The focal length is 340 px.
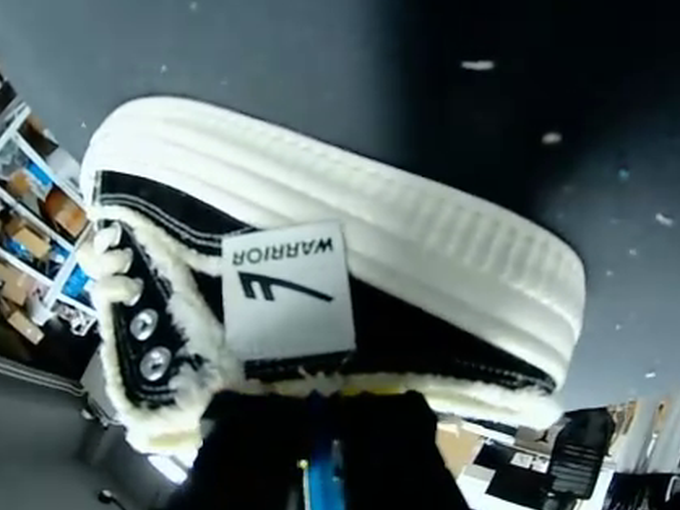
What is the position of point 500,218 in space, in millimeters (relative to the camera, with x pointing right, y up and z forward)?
(46, 10, 89)

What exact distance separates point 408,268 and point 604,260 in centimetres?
6.4

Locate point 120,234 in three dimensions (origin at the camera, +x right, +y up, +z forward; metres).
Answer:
(-0.093, 0.007, 0.123)

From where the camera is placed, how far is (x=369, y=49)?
65 millimetres

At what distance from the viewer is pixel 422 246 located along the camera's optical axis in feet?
0.293

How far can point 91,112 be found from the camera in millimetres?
170

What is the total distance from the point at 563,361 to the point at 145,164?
16.1 centimetres

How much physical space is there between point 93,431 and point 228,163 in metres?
5.266

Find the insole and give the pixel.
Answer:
(325,504)

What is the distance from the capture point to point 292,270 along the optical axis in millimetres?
90

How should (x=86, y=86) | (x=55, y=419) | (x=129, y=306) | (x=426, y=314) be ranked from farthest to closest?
(x=55, y=419)
(x=86, y=86)
(x=129, y=306)
(x=426, y=314)

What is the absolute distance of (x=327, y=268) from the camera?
90mm

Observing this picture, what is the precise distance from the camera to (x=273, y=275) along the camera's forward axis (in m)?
0.091

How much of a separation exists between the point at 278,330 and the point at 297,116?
0.063m

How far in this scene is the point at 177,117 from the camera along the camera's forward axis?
0.112 m

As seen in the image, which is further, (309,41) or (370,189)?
(370,189)

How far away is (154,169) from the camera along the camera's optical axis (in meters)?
0.111

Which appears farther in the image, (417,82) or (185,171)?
(185,171)
